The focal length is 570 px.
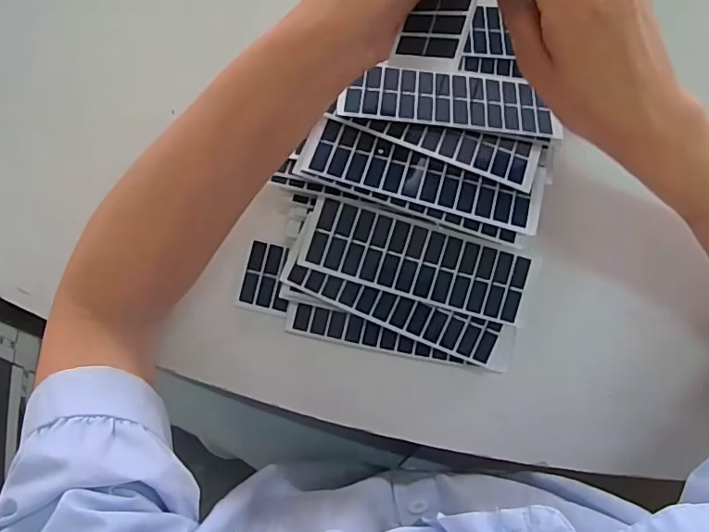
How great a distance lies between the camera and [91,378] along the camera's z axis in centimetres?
24.9

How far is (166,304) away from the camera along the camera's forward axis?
0.290m

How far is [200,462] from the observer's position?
0.577m

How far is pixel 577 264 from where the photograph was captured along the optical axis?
0.347 meters

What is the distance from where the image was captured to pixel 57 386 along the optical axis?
24.5 centimetres

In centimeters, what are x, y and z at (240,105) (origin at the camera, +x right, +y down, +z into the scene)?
(-5.1, -7.0, 24.3)

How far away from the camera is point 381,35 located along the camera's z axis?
0.239 m

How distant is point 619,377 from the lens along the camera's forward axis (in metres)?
0.341

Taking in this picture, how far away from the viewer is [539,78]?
23.6 centimetres

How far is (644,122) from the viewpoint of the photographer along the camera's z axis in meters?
0.228
